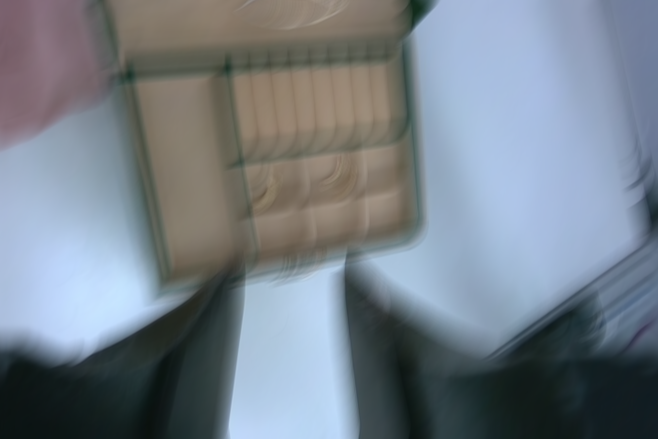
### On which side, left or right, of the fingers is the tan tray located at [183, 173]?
Left.

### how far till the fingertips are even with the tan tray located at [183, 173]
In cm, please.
Approximately 12.7 centimeters.

